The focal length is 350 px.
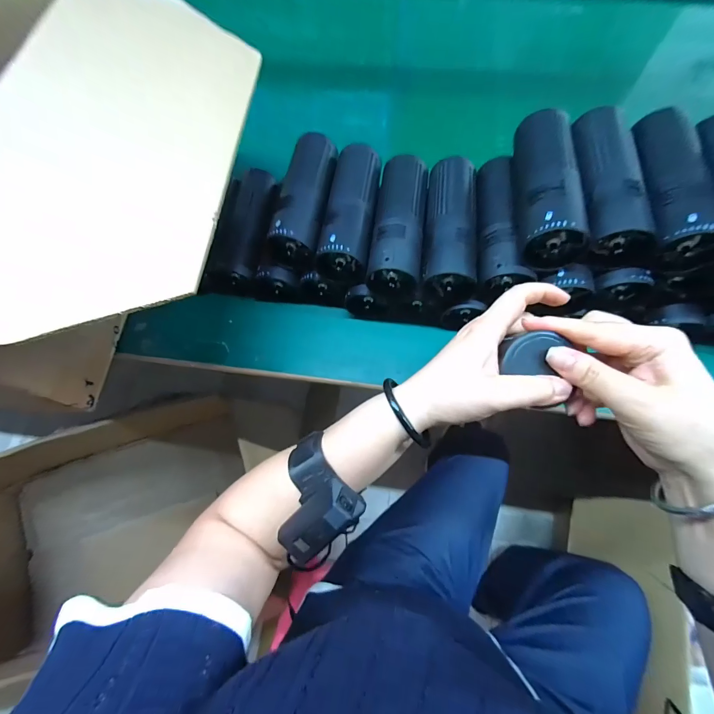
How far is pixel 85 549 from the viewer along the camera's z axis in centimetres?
91.4

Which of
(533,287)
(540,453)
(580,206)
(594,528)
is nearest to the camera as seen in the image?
(533,287)

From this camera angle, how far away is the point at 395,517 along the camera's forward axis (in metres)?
0.523

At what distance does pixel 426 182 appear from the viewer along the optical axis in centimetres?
40.4

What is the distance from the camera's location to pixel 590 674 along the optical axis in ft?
1.479

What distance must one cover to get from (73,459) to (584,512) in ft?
3.799

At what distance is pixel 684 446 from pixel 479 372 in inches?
4.60

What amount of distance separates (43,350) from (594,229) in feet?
1.702

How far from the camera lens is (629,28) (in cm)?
155.5

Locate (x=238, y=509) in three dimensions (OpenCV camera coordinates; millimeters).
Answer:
(-100, 128, 296)

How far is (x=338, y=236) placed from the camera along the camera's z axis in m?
0.367

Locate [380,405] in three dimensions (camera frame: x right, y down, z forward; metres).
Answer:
(0.018, 0.038, 0.275)

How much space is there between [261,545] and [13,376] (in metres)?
0.267

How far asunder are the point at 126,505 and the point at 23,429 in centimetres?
66.3

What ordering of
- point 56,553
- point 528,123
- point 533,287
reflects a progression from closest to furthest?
point 533,287, point 528,123, point 56,553

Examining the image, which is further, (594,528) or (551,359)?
(594,528)

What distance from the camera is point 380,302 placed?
415mm

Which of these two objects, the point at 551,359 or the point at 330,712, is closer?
the point at 330,712

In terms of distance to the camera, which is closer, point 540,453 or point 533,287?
point 533,287

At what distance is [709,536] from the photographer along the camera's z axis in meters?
0.211

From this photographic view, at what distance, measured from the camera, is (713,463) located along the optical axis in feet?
0.639

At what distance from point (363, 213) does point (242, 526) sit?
0.326m

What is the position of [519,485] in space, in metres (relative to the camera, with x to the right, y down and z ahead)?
(0.567, 0.446, 1.223)
